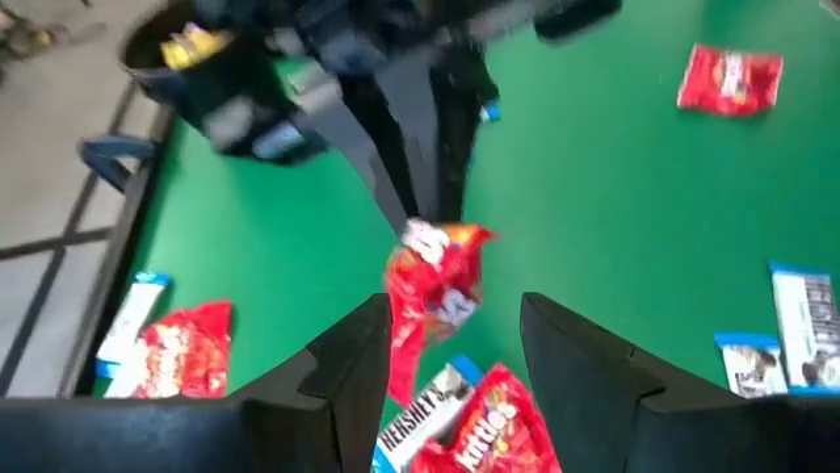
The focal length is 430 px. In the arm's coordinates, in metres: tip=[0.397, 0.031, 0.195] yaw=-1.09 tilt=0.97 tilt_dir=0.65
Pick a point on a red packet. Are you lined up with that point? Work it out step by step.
Red packet: pixel (730, 80)
Where the gripper would land if lowered vertically: (515, 438)
Error right in the picture ~ 0.223 m
Error up in the picture ~ 0.283 m
Picture right, in the arm's axes = (cos(yaw), sin(yaw)) = (cos(-1.09), sin(-1.09)) = (0.462, -0.887)
Picture up, in the arm's axes = (-sin(yaw), cos(yaw)) = (0.887, 0.462)
Move = error right * picture right + error up * picture up = 0.223 * (0.462, -0.887) + 0.283 * (0.887, 0.462) = (0.354, -0.067) m
Target = tip + move = (0.397, 0.031) + (0.354, -0.067) = (0.751, -0.036) m
Length of the move = sqrt(0.354**2 + (-0.067)**2) = 0.360 m
Lined up (within 0.02 m)? 0.360 >= 0.02, so no
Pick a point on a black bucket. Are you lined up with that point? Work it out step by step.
Black bucket: pixel (226, 96)
Where the gripper would land if lowered vertically: (515, 438)
Error right in the picture ~ -0.246 m
Error up in the picture ~ 0.316 m
Picture right, in the arm's axes = (cos(yaw), sin(yaw)) = (cos(-1.09), sin(-1.09)) = (0.462, -0.887)
Picture up, in the arm's axes = (-sin(yaw), cos(yaw)) = (0.887, 0.462)
Move = error right * picture right + error up * picture up = -0.246 * (0.462, -0.887) + 0.316 * (0.887, 0.462) = (0.167, 0.364) m
Target = tip + move = (0.397, 0.031) + (0.167, 0.364) = (0.564, 0.395) m
Length of the move = sqrt(0.167**2 + 0.364**2) = 0.400 m
Lined up (within 0.02 m)? 0.400 >= 0.02, so no
